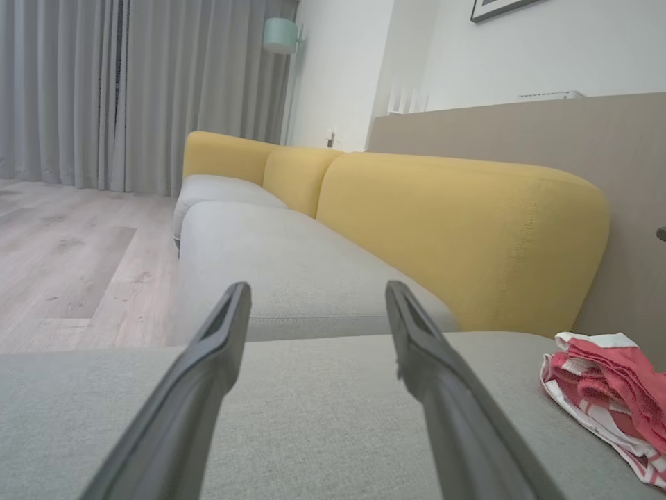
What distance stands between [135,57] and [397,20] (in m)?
2.468

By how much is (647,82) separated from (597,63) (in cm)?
19.1

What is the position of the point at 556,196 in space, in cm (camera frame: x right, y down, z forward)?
(46.2, -11.1, 72.0)

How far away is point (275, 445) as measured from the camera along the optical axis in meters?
0.246

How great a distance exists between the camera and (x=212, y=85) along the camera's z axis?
10.810 ft

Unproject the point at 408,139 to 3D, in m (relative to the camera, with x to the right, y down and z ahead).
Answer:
(0.350, -0.512, 1.610)

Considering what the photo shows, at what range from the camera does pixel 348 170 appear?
146.1 centimetres

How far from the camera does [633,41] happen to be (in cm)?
106.3

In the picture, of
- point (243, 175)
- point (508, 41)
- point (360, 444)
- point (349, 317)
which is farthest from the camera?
point (243, 175)

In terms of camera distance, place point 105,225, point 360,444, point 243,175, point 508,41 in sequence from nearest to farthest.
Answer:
1. point 360,444
2. point 508,41
3. point 105,225
4. point 243,175

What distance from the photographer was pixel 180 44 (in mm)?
3093

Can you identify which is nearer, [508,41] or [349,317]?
[349,317]

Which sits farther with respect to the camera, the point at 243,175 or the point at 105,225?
the point at 243,175

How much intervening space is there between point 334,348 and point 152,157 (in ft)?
11.461

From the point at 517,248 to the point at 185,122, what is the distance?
3.393m

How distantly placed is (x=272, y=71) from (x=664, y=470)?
12.799 ft

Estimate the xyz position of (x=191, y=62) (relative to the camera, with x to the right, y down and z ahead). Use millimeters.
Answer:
(-1341, -1777, 3170)

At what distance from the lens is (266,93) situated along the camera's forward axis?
11.574 feet

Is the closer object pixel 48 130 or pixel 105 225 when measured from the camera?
pixel 105 225

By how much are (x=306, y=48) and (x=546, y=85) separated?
7.647ft

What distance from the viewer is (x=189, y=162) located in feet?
8.684

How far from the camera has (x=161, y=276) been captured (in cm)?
143.6

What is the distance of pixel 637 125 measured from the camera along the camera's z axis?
801mm
